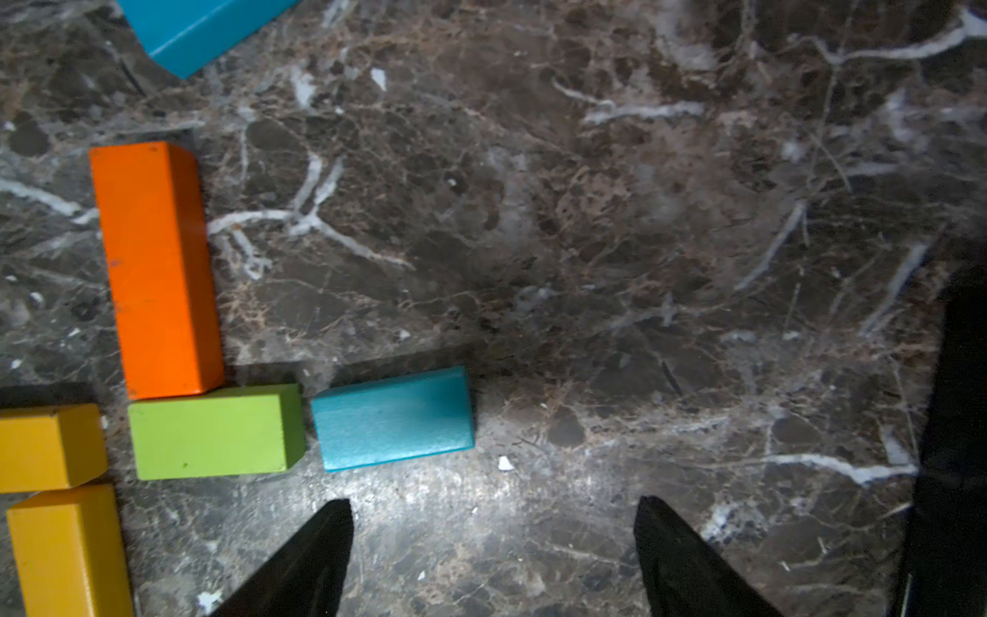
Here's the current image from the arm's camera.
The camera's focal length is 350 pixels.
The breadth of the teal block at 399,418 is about 1.2 inches.
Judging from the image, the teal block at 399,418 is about 2.4 inches long.
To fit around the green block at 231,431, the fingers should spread 1.2 inches.
